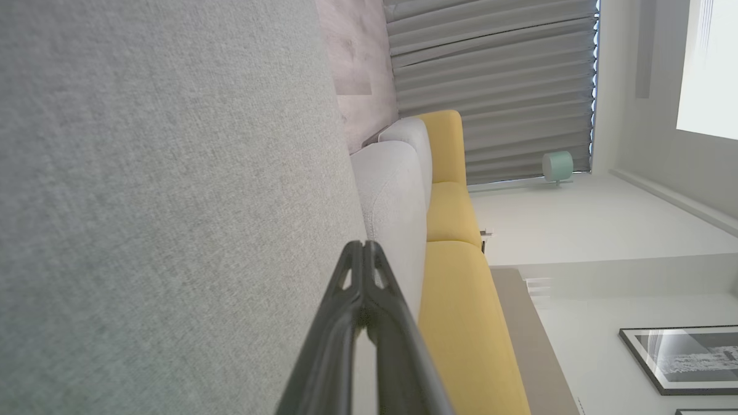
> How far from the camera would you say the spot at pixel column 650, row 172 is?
About 2.710 m.
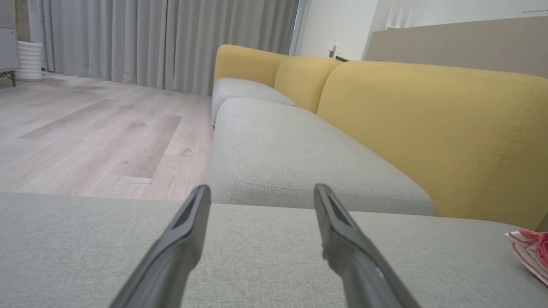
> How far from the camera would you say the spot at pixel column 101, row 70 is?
About 3.085 m.
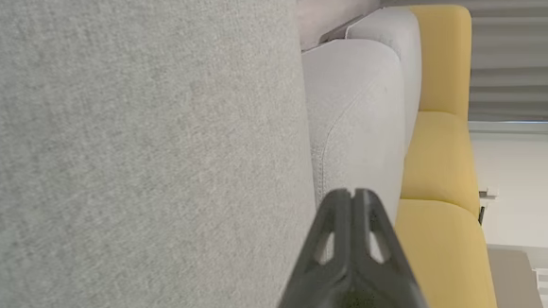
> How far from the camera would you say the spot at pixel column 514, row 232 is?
About 1.949 m.
